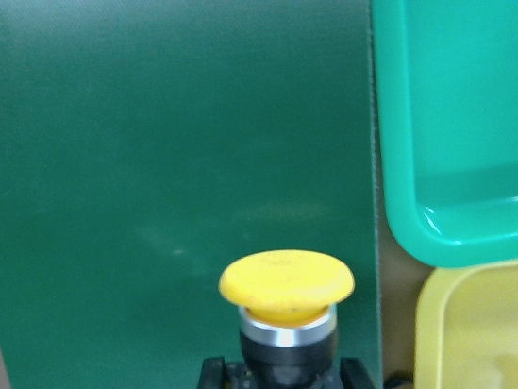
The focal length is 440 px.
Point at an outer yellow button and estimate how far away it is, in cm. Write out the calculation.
Pixel: (287, 288)
Edge pixels: (219, 288), (353, 288)
Size in the image = 353 − 219 = 134 px
Real size ≈ 4.4 cm
Depth = focal length × real size ÷ size in the image = 440 × 4.4 ÷ 134 = 14.4 cm
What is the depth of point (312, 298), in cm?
13.5
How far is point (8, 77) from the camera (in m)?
0.143
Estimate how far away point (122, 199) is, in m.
0.156
